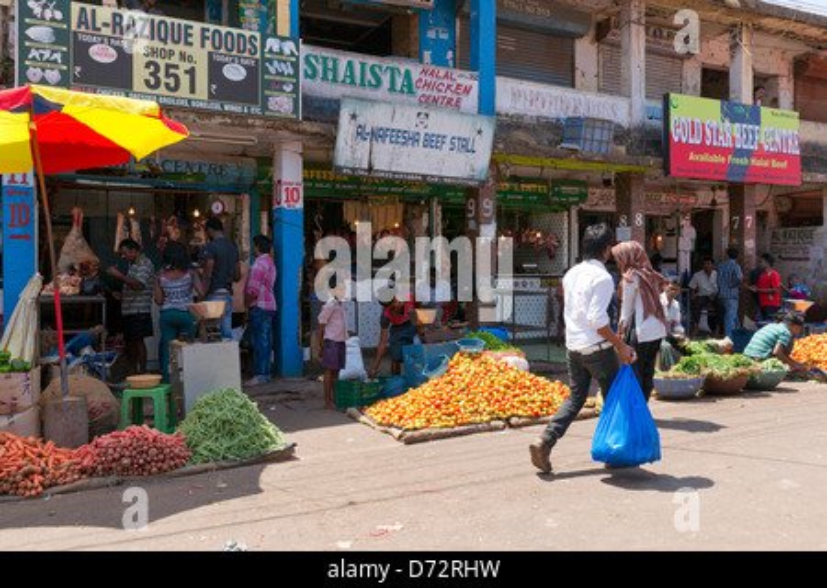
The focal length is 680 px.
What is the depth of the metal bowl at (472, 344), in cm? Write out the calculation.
Edge pixels: (455, 343), (485, 343)
Actual size ≈ 36.2 cm
Size in the image = 485 - 455 = 30 px
Depth = focal length · actual size / size in the image = 680 · 36.2 / 30 = 820.5 cm
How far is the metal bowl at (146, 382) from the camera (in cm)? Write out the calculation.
Edge pixels: (126, 382), (161, 379)
Actual size ≈ 33.2 cm
Size in the image = √((161 - 126)² + (382 - 379)²) = 35 px
Depth = focal length · actual size / size in the image = 680 · 33.2 / 35 = 645.0 cm
